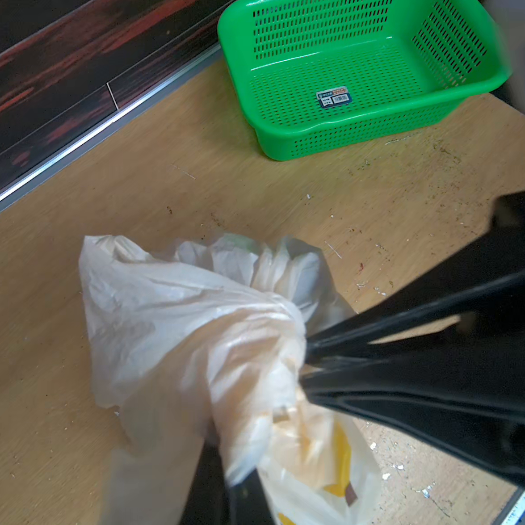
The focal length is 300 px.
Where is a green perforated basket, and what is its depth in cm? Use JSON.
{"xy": [410, 52], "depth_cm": 52.3}
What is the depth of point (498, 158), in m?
0.457
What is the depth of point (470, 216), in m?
0.428
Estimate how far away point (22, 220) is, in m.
0.460
